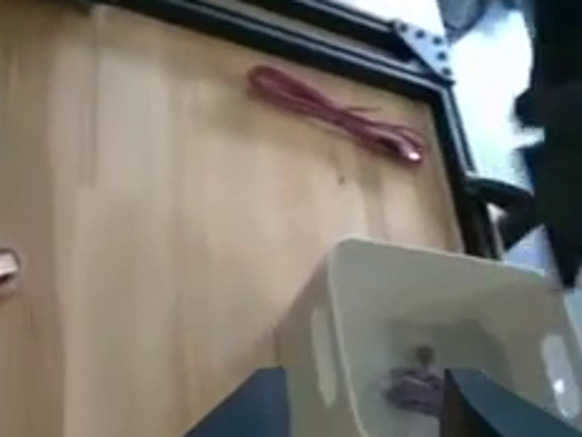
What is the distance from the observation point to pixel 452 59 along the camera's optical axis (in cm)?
78.0

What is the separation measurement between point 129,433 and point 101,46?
0.29 m

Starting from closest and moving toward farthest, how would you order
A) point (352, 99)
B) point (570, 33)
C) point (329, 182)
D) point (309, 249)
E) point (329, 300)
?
1. point (570, 33)
2. point (329, 300)
3. point (309, 249)
4. point (329, 182)
5. point (352, 99)

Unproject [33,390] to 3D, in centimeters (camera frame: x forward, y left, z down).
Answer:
(43.0, 13.7, 9.2)

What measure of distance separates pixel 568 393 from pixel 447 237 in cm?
17.3

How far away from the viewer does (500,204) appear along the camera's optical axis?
2.262 feet

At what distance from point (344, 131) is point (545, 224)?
12.22 inches

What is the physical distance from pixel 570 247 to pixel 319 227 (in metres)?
0.24

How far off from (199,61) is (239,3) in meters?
0.09

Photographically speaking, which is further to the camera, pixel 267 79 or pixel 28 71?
pixel 267 79

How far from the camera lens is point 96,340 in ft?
1.52

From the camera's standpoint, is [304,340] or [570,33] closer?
[570,33]

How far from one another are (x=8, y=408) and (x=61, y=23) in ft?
0.96

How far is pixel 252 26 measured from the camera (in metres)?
0.67

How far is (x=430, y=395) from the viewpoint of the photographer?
0.53m

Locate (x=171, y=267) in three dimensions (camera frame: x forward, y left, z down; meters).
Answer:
(0.519, 0.076, 0.032)

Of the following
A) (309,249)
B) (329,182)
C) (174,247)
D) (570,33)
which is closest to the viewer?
(570,33)

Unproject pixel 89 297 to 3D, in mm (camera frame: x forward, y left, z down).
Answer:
(478, 119, 47)

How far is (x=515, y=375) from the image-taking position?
1.913 feet

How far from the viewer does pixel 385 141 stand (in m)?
0.68

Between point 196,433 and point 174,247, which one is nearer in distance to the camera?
point 196,433

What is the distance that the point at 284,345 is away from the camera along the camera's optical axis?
51.3cm

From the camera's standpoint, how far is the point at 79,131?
21.38 inches
